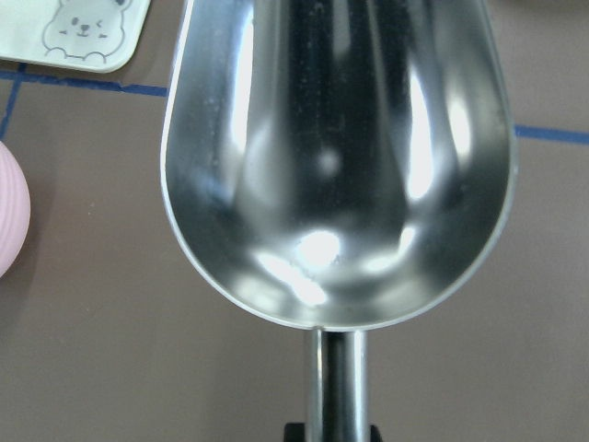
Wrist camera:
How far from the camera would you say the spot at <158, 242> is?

40.0 centimeters

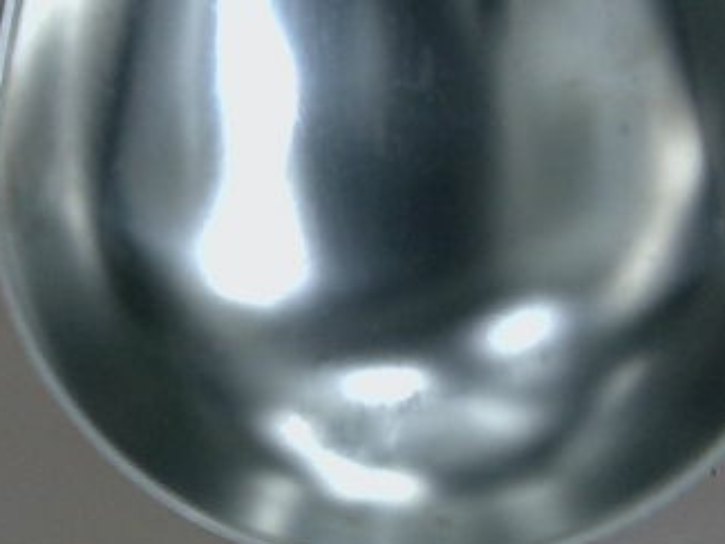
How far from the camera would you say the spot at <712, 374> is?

9.8 centimeters

